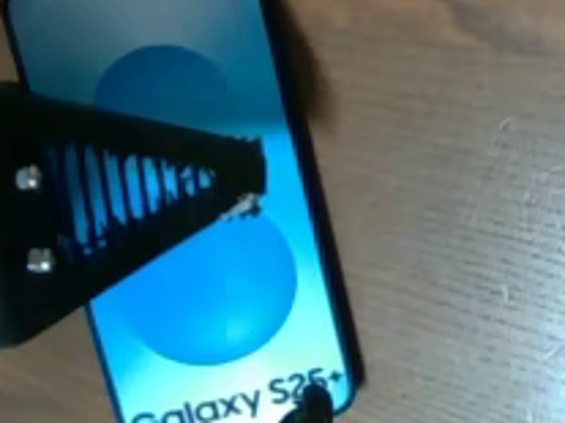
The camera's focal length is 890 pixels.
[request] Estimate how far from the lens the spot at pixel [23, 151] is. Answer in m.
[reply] 0.237 m
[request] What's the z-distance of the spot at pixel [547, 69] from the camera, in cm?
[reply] 22.7 cm
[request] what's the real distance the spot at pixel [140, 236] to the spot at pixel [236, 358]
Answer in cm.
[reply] 7.3 cm
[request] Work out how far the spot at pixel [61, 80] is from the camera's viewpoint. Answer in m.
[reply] 0.293 m
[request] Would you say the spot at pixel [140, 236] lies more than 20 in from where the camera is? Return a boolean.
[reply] false
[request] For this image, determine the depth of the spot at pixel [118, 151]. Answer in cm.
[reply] 24.6 cm
